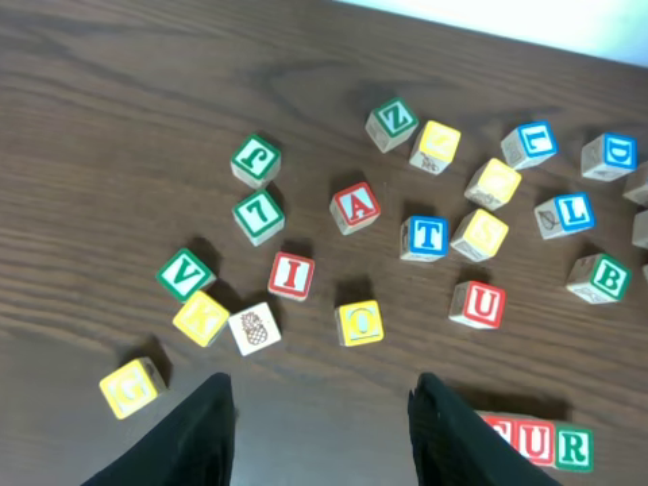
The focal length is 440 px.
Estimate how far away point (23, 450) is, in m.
0.32
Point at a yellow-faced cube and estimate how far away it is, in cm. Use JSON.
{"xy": [200, 319], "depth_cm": 31.7}
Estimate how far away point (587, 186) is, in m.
0.41
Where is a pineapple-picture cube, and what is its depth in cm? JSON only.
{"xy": [254, 328], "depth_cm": 31.9}
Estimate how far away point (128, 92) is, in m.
0.38
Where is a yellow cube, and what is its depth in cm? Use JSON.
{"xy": [359, 317], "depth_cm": 32.9}
